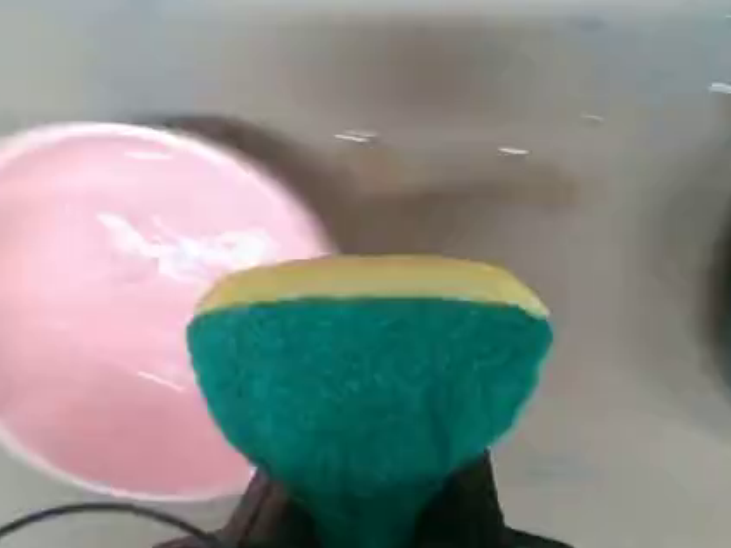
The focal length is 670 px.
By how much does the camera's distance to the point at (146, 502) exceed its distance to the point at (166, 427)?
By about 2.2 in.
What's the depth to the point at (381, 111)?
9.4 in from the camera.
depth from camera for the point at (444, 384)
Roughly 4.7 in.
What's the camera's distance to the point at (152, 422)?
Close to 10.3 in.
If you stretched a string from the point at (444, 384) straight to the point at (514, 121), how long would it be?
Just about 5.7 in.
How far does the point at (610, 545) lie from the point of view of this shot?
About 12.3 in.
The point at (514, 121) is how far from the camera?
The camera is 9.3 in from the point at (514, 121).
What is the direct line distance between the point at (146, 502) and the point at (152, 422)?
approx 3.1 in
